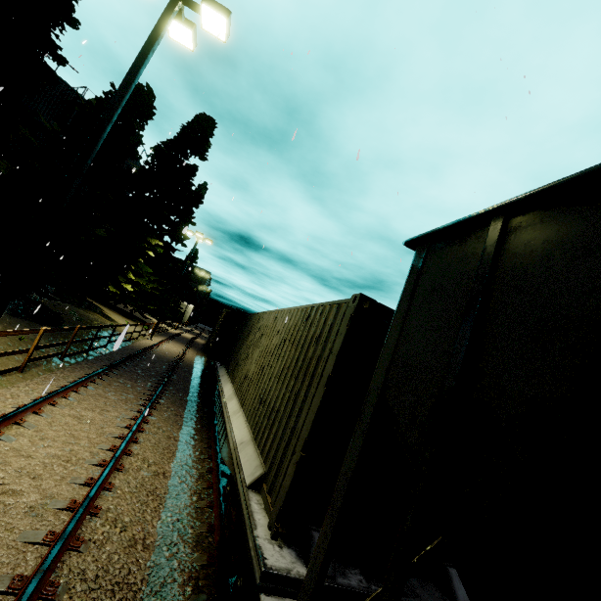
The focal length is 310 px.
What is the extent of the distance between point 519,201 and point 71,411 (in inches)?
370

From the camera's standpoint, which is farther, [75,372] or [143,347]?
[143,347]

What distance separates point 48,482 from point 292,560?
170 inches

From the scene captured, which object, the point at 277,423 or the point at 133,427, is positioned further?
the point at 133,427

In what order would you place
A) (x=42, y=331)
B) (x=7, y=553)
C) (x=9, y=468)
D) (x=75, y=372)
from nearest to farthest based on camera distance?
1. (x=7, y=553)
2. (x=9, y=468)
3. (x=42, y=331)
4. (x=75, y=372)

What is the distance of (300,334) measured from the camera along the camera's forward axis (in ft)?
17.0

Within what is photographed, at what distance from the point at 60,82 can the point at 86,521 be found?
23.4m

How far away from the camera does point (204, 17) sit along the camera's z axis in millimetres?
7261

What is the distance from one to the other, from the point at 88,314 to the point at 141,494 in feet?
60.1

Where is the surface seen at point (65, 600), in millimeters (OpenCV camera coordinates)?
(-2431, 3099, 3242)

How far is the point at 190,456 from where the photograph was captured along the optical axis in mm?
7777

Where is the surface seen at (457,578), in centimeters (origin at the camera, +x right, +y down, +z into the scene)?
(170, 302, 346)

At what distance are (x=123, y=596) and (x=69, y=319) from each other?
16456mm

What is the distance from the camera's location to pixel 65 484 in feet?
16.2

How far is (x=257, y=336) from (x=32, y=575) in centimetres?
608

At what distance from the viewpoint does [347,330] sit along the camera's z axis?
3.48 metres

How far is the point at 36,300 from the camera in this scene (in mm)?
16164

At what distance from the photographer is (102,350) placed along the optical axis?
50.7ft

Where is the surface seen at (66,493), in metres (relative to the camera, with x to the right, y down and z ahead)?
(-3.56, 2.94, 4.75)

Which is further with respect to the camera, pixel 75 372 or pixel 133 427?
pixel 75 372

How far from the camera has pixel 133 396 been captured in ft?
33.8

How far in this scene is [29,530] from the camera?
153 inches

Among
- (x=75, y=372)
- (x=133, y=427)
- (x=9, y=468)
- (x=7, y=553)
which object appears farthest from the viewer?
(x=75, y=372)
